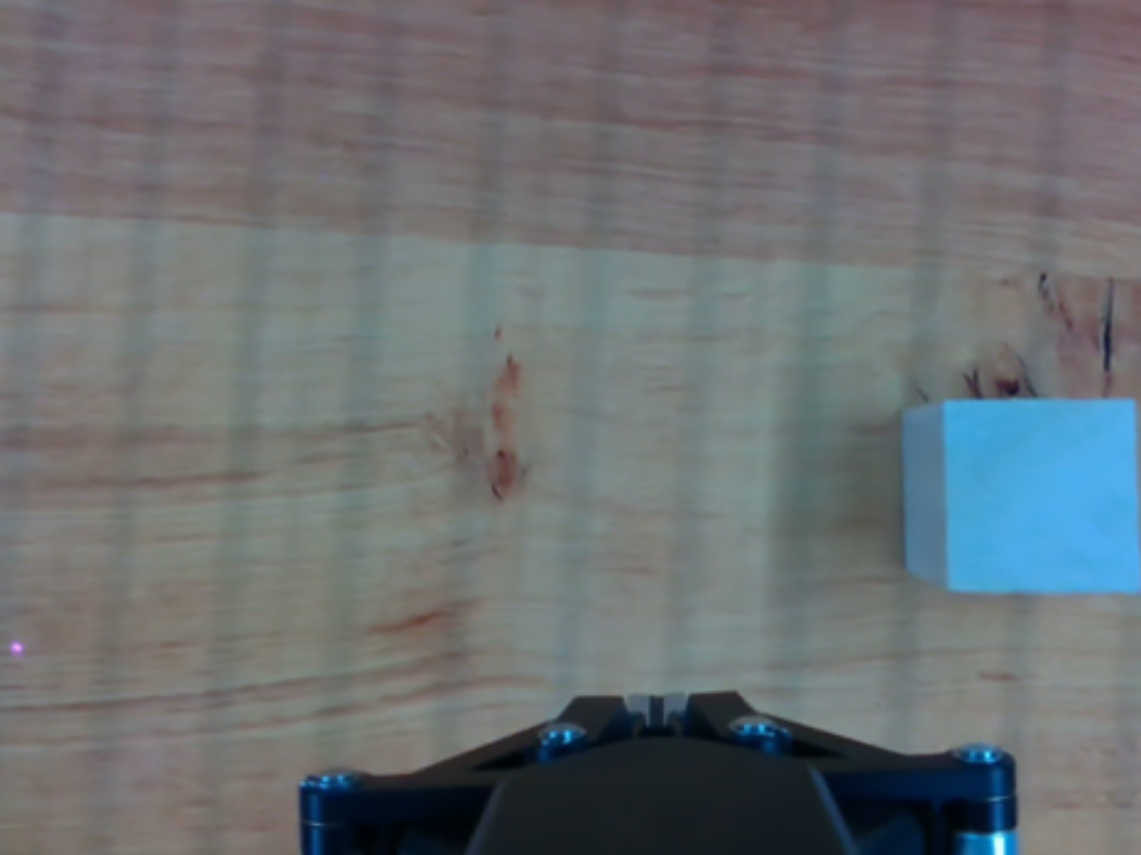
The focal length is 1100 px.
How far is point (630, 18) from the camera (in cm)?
40.2
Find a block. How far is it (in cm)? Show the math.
Pixel: (1017, 464)
Edge pixels: (1023, 400), (1023, 591)
Size in the image = 591 - 400 = 191 px
True size ~ 5.8 cm
Depth = focal length * true size / size in the image = 1100 * 5.8 / 191 = 33.4 cm
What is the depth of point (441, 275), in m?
0.400
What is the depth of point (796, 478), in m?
0.399
